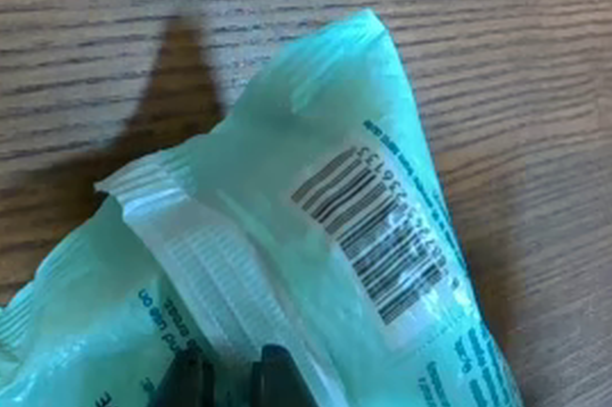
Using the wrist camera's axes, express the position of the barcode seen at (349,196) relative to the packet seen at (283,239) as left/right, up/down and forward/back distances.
Right: 0.4 inches, up: 0.2 inches and forward: 0.1 inches.
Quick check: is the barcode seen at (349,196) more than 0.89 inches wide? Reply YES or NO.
NO.
